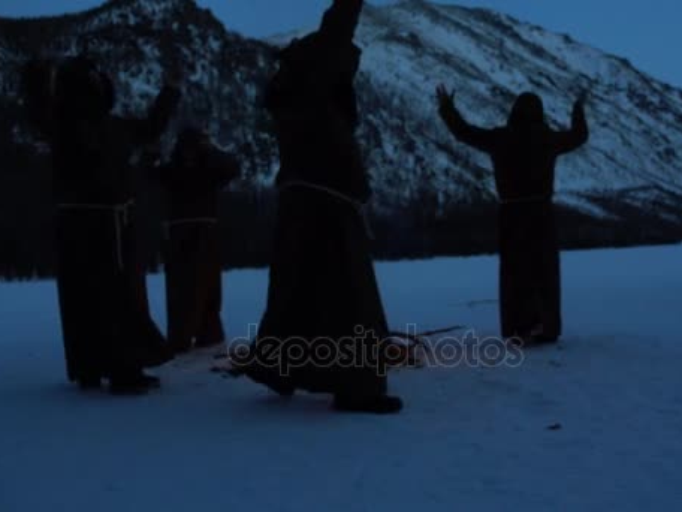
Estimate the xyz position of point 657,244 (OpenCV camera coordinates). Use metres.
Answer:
(18.99, -0.68, 42.26)

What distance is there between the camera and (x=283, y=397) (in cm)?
446

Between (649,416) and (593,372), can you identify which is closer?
(649,416)

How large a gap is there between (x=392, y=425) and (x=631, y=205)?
72474 millimetres

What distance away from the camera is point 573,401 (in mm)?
4123

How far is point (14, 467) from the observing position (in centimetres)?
316

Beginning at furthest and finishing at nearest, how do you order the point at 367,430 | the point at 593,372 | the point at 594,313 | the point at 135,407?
the point at 594,313
the point at 593,372
the point at 135,407
the point at 367,430

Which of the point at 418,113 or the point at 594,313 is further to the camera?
the point at 418,113

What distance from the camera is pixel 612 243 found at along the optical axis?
133 feet

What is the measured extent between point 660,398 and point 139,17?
69.3 metres

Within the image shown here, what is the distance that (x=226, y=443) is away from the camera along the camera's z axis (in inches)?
136

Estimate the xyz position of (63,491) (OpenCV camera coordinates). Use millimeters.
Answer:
(-1078, 917, 2850)

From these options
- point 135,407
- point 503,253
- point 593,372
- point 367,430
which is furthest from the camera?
point 503,253

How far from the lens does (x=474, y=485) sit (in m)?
2.77

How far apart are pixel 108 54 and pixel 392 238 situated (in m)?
31.8

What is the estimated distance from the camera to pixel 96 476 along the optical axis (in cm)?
301

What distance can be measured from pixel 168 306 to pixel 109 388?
8.19ft

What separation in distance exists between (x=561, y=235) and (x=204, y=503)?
4328 centimetres

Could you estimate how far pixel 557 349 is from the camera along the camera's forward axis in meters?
6.09

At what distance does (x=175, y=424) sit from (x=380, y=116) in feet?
219

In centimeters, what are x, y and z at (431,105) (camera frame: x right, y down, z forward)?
(989, -1640, 7793)

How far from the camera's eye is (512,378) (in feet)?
16.0

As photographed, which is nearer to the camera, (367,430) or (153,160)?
(367,430)
